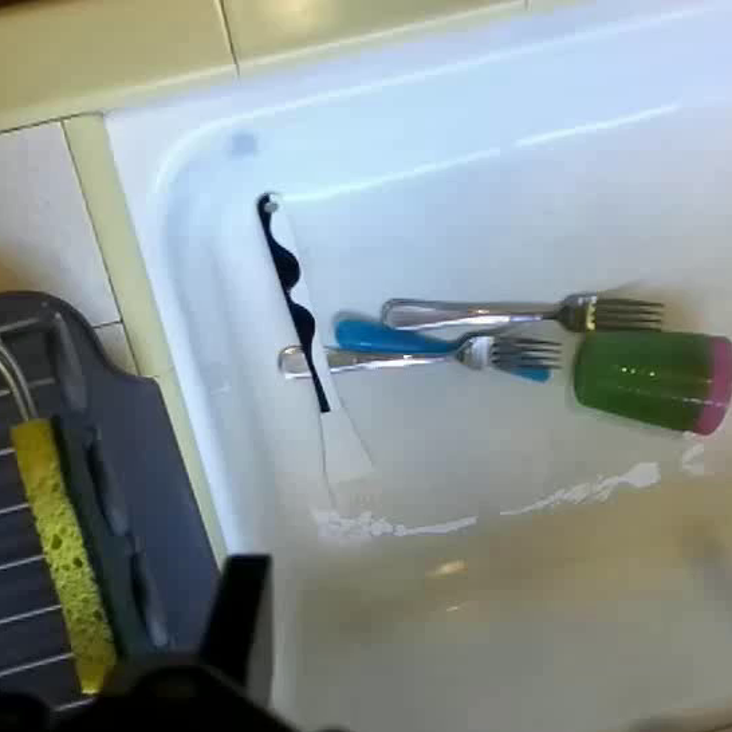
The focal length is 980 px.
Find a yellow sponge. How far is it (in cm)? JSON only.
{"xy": [32, 433], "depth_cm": 40.5}
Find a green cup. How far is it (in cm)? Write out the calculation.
Location: (652, 377)
Edges: (646, 422), (661, 331)
Apparent size = √((661 - 646)² + (422 - 331)²) = 92 px
Physical size ≈ 5.9 cm
Distance = focal length × physical size / apparent size = 980 × 5.9 / 92 = 62.8 cm
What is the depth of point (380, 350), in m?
0.634
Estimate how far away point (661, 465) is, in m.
0.683
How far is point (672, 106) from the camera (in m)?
0.590
